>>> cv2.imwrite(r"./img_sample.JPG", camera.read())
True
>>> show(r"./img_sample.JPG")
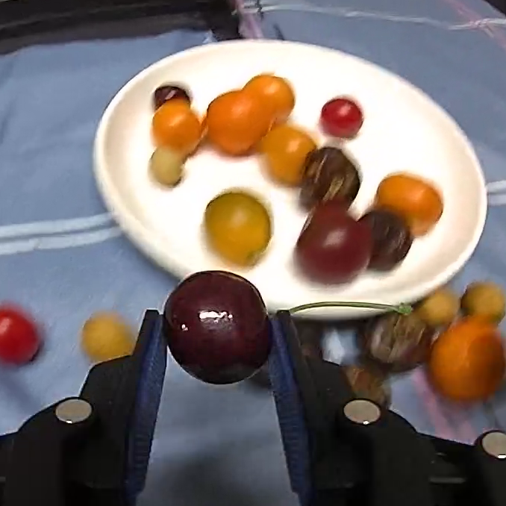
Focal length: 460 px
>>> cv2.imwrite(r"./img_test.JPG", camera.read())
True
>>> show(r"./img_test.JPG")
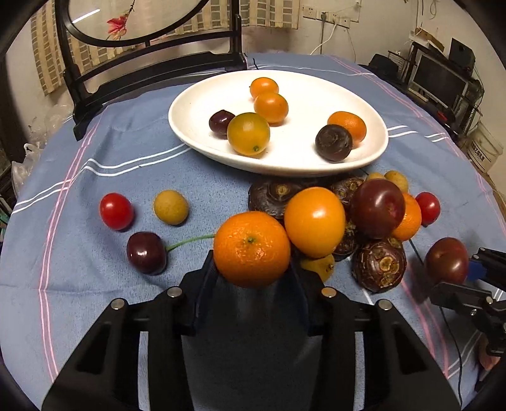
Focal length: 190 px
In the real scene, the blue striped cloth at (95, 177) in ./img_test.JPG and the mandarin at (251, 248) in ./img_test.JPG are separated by 191 mm, point to point.
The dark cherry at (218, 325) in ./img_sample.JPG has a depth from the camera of 108 mm.
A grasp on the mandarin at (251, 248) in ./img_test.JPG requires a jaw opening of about 41 mm.
